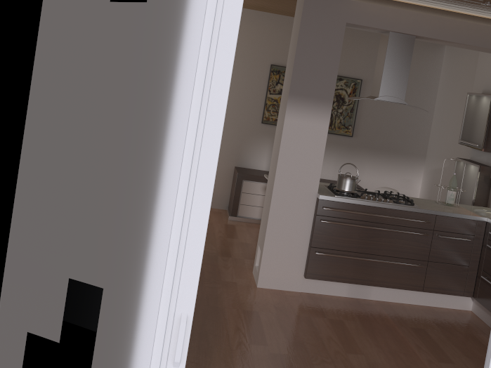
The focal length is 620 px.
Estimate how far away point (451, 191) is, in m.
5.994
